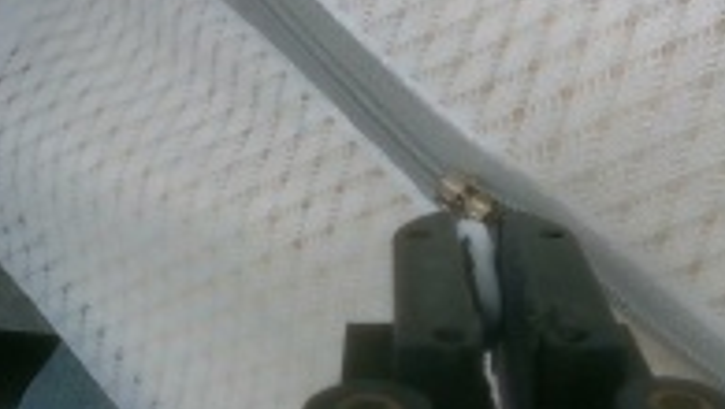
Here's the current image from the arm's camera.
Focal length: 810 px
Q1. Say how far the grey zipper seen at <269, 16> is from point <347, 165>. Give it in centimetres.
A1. 3.7cm

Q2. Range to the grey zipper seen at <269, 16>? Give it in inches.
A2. 6.7in

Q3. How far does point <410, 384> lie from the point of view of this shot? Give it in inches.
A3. 3.0in

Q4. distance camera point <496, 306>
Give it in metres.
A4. 0.095m

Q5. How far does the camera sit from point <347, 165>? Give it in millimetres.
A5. 161mm

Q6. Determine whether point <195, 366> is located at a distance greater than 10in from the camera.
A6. no

